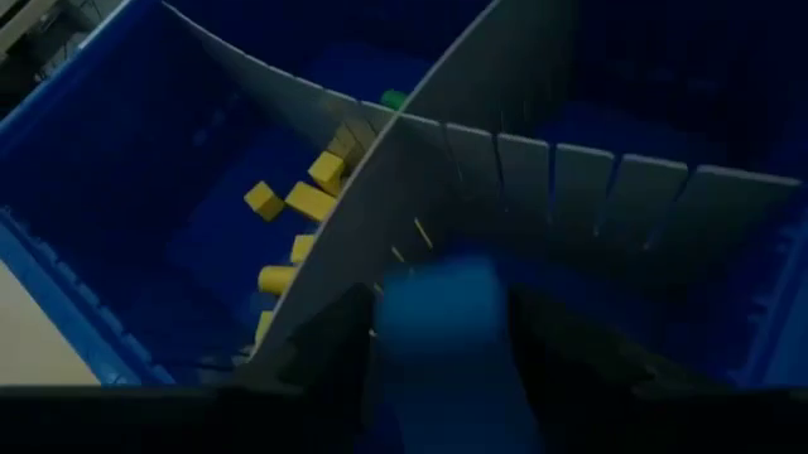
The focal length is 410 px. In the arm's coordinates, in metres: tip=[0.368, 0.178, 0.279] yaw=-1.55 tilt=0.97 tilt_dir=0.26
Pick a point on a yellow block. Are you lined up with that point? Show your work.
Yellow block: pixel (265, 202)
Where the gripper would land if it went straight down: (444, 301)
Error right in the picture ≈ -0.254 m
Error up in the picture ≈ 0.241 m
Picture right, in the arm's axes = (cos(yaw), sin(yaw)) = (cos(-1.55), sin(-1.55)) = (0.021, -1.000)
Picture up, in the arm's axes = (-sin(yaw), cos(yaw)) = (1.000, 0.021)
Move = error right * picture right + error up * picture up = -0.254 * (0.021, -1.000) + 0.241 * (1.000, 0.021) = (0.236, 0.259) m
Goal = tip + move = (0.368, 0.178) + (0.236, 0.259) = (0.604, 0.437) m
Length of the move = sqrt(0.236^2 + 0.259^2) = 0.350 m
Lined up (within 0.02 m)? 0.350 >= 0.02, so no
